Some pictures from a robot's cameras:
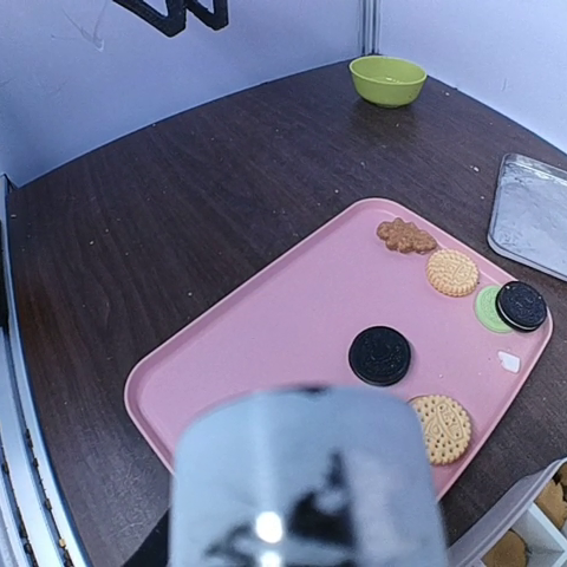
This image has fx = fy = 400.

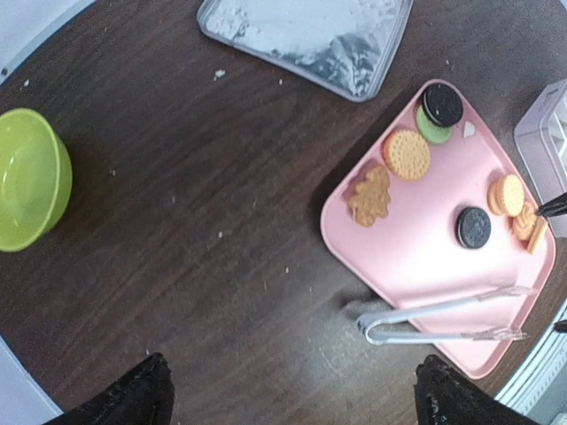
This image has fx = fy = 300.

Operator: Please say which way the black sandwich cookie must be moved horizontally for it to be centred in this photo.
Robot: left
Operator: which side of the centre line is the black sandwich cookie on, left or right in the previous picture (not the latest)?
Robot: right
